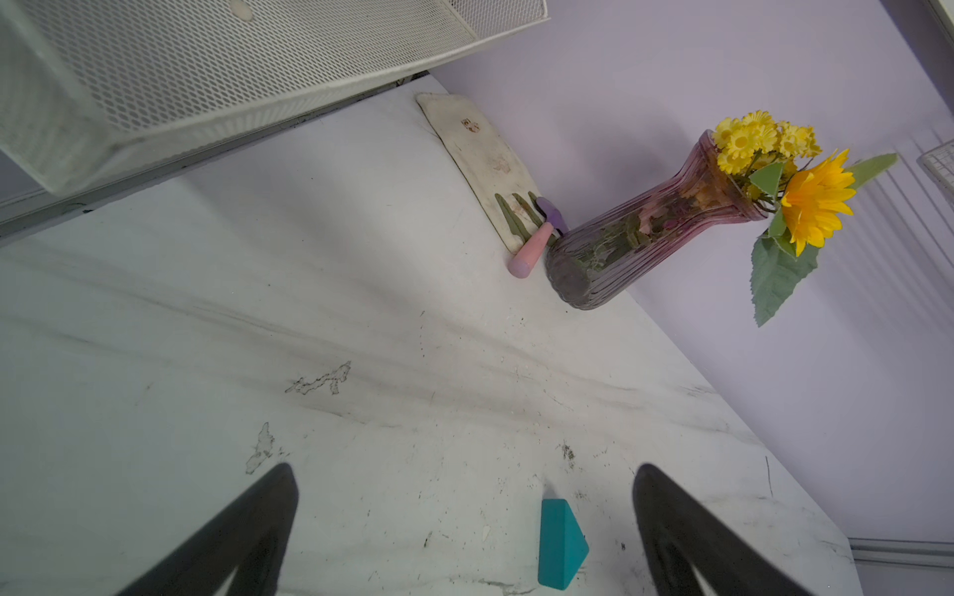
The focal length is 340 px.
Relative to my fingers, the teal triangle at pixel (564, 549) is on my right.
Only counting the approach direction, the teal triangle at pixel (564, 549) is forward of the fingertip plane by 92 mm.
Pointing the TCP at the teal triangle at pixel (564, 549) means moving it in the image down.
